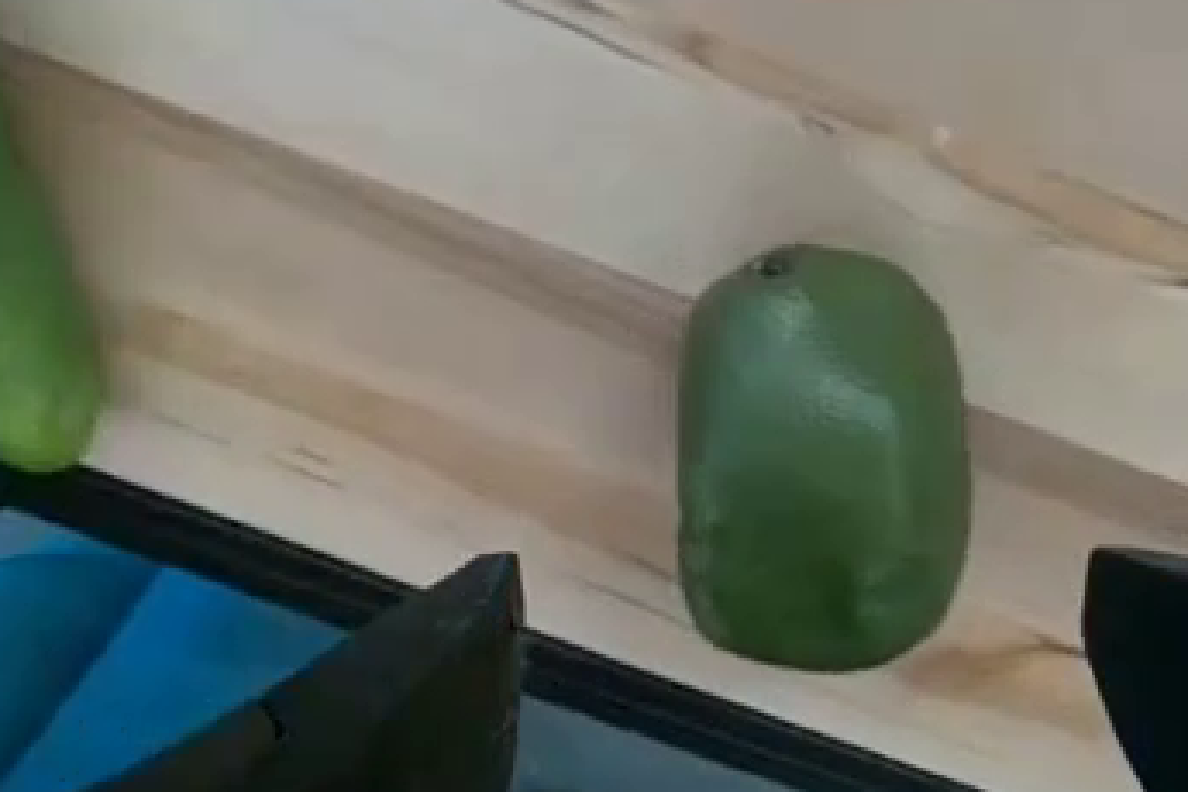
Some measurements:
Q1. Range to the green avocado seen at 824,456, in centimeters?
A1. That's 15.3 cm.

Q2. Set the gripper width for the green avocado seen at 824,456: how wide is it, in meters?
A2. Approximately 0.043 m.

